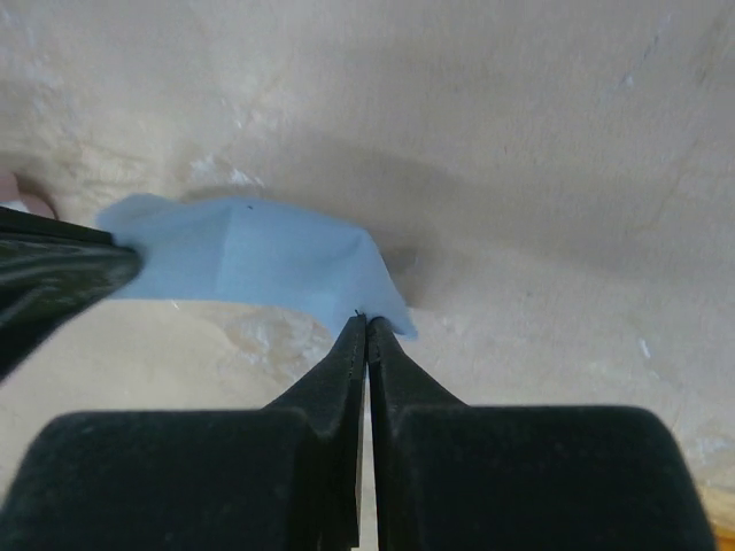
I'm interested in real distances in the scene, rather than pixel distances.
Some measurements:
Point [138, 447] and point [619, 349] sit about 206 mm from each other.
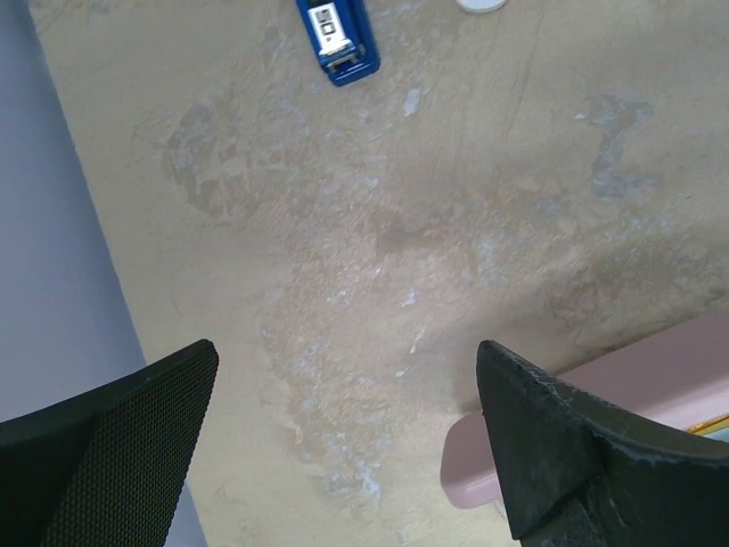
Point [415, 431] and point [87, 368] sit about 243 mm from each other.
